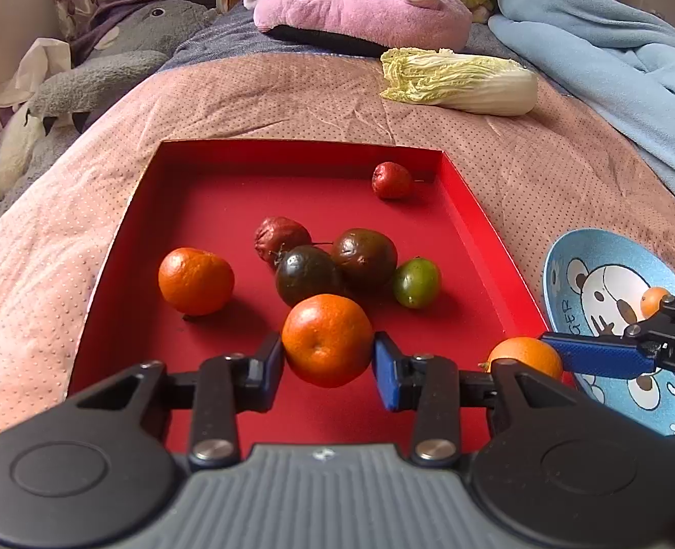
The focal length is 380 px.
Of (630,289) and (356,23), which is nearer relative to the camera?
(630,289)

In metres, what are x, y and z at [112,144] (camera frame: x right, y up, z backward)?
(-0.216, 0.121, -0.303)

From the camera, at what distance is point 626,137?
18.04 inches

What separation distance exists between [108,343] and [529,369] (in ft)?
0.618

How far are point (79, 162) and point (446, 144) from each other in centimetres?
36.6

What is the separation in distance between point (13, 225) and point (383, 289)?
0.312 m

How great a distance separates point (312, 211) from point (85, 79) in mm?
665

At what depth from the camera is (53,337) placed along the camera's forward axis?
172mm

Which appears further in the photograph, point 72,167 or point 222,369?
point 72,167

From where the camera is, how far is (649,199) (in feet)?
1.224

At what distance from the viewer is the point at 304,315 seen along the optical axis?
144mm

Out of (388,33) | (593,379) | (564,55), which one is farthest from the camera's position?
(564,55)

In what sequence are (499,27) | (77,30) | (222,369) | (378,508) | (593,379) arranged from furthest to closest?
(77,30), (499,27), (593,379), (222,369), (378,508)

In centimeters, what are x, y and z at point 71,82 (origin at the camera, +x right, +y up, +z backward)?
(-54.2, 38.0, -55.6)

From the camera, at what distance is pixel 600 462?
0.159 ft

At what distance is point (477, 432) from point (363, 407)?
61mm

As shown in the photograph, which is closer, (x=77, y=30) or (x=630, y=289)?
(x=630, y=289)

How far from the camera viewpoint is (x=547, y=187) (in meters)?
0.334

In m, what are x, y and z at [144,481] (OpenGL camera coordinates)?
(-0.031, -0.035, -0.050)

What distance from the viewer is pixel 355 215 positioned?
27.9 cm

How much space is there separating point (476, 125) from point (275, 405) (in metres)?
0.367

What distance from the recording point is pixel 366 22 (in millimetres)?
452

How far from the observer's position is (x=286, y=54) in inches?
18.44
